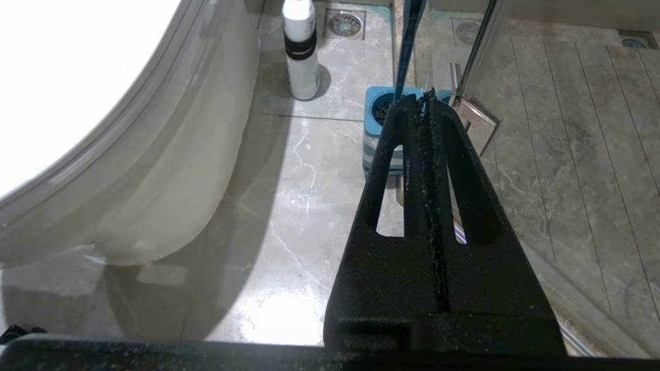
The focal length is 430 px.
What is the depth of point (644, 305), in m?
0.70
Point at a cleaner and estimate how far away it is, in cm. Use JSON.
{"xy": [297, 9], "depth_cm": 71.9}
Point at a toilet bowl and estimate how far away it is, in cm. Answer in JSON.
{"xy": [101, 85], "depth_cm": 36.1}
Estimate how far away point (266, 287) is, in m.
0.69
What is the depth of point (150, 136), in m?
0.41
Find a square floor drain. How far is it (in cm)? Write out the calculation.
Position in the image: (345, 21)
Opposite edges: (324, 23), (364, 25)
Span in pixels = √((364 − 324)² + (25 − 23)²) = 40 px
Physical span ≈ 9.5 cm
Depth = focal length × physical span / span in pixels = 430 × 9.5 / 40 = 102.1 cm
